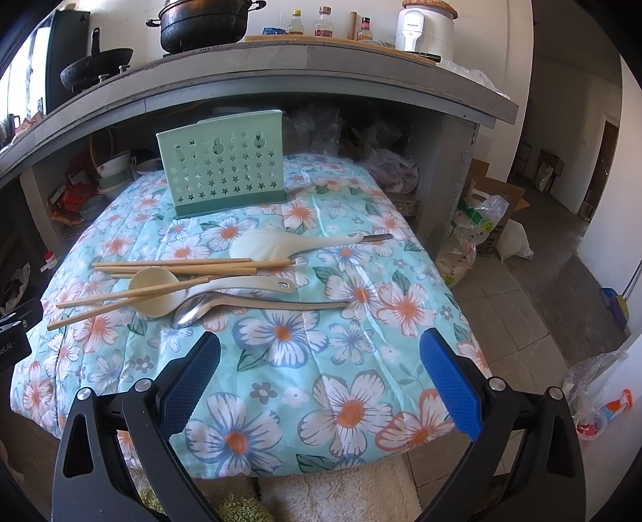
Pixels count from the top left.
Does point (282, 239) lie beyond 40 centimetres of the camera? nope
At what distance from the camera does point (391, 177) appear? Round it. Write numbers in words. seventy-two centimetres
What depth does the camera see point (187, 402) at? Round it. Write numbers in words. seven centimetres
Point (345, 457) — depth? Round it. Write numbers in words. thirteen centimetres
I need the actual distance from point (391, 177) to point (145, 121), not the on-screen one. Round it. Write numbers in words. one hundred nine centimetres
